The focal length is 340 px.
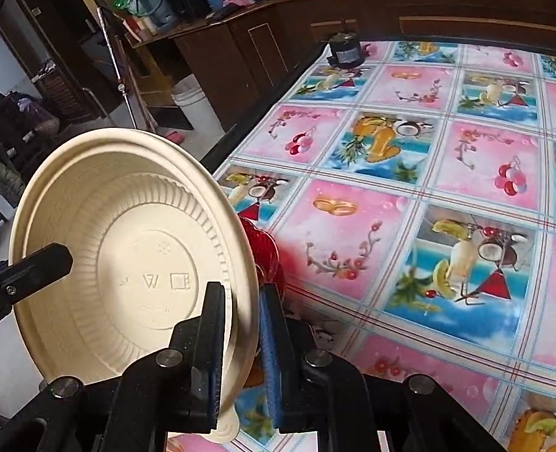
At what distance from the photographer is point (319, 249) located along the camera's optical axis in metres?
0.35

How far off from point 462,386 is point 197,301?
0.696 feet

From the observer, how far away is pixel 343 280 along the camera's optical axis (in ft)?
1.04

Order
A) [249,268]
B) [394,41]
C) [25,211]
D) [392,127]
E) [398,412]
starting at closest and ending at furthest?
[398,412]
[249,268]
[25,211]
[392,127]
[394,41]

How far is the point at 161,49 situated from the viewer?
186.6cm

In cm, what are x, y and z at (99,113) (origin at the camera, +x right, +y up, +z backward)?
(-201.1, 127.5, -330.7)

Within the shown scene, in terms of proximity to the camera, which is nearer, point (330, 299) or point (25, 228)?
point (25, 228)

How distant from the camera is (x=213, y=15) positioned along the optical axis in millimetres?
1391

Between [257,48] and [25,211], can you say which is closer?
[25,211]

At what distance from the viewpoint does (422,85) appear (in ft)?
1.53

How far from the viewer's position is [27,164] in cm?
241.5

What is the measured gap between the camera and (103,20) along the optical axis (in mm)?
1713

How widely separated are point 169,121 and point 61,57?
1.83 meters

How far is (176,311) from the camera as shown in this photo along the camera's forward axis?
161mm

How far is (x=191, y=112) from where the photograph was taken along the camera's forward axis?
6.559ft

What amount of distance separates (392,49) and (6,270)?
26.46 inches

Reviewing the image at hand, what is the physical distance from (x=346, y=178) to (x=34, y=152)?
10.256 ft

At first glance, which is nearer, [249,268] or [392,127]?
[249,268]

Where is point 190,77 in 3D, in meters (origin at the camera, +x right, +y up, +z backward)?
(-0.543, 0.952, -1.971)

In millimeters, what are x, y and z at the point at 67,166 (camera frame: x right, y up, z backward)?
(-106, 29, -145)

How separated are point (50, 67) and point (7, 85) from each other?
0.96 meters

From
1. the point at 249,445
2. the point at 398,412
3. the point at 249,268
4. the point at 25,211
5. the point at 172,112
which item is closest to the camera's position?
the point at 398,412

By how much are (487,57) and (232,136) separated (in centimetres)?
47.9
